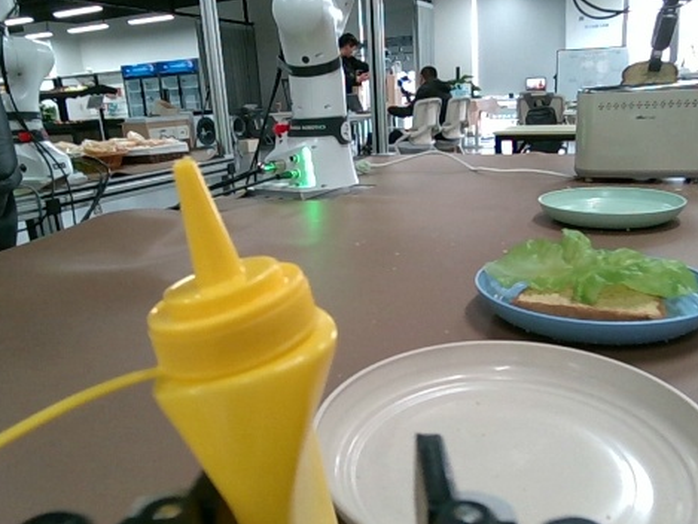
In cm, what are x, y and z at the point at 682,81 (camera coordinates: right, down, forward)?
(63.0, -34.2, 104.8)

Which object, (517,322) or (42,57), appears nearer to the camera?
(517,322)

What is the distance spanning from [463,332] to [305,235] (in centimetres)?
38.8

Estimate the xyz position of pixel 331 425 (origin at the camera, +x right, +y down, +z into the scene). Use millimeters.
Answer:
(-9, 88, 314)

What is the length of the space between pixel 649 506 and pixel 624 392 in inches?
3.30

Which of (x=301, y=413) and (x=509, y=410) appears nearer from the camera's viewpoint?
(x=301, y=413)

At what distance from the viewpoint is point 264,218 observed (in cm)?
93.6

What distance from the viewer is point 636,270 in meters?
0.44

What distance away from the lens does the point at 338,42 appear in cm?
120.7

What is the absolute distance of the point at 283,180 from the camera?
118.2cm

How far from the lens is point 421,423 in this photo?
1.075 ft

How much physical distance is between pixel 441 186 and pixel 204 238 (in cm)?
104.9

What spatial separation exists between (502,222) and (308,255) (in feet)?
0.97

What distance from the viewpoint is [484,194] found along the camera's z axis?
1.04m

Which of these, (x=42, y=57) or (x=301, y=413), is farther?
(x=42, y=57)

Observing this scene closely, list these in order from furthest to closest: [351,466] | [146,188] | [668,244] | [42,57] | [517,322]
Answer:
[146,188] > [42,57] > [668,244] > [517,322] > [351,466]

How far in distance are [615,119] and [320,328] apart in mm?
1122

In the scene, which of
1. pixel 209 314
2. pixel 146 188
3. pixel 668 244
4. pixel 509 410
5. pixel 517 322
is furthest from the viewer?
pixel 146 188

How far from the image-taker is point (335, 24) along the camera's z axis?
1.10 meters

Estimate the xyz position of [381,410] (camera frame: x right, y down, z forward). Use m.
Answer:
(0.019, 0.087, 0.340)

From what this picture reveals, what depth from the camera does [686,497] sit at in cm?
24.4

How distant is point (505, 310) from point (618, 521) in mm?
216

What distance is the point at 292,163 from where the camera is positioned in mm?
1158
